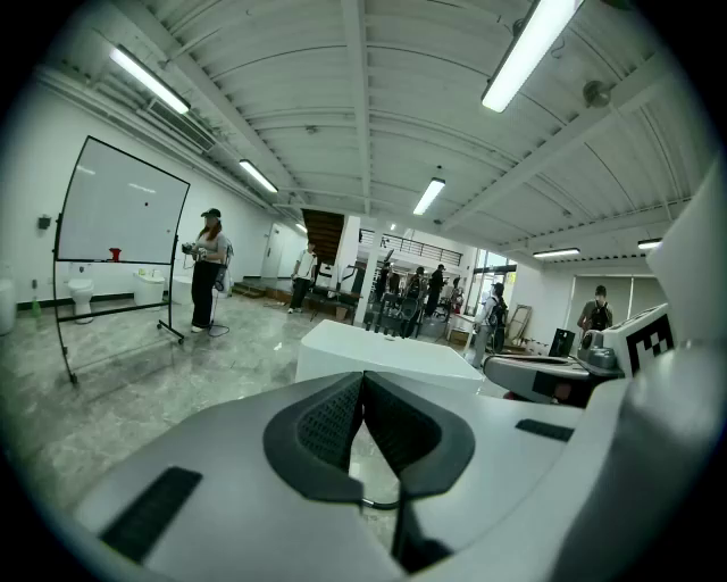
Along the camera's viewing axis, the point at (x=299, y=281) is 3.8 meters out.
The z-distance from the camera to the point at (x=290, y=181) is 3.3 meters.
The nearer to the camera, of the point at (x=404, y=211) and the point at (x=411, y=315), is the point at (x=411, y=315).
The point at (x=404, y=211) lies at a distance from the point at (x=290, y=181) of about 2.8 meters.
A straight line from the point at (x=353, y=184) to the point at (x=411, y=315) would be 3.0 meters long.
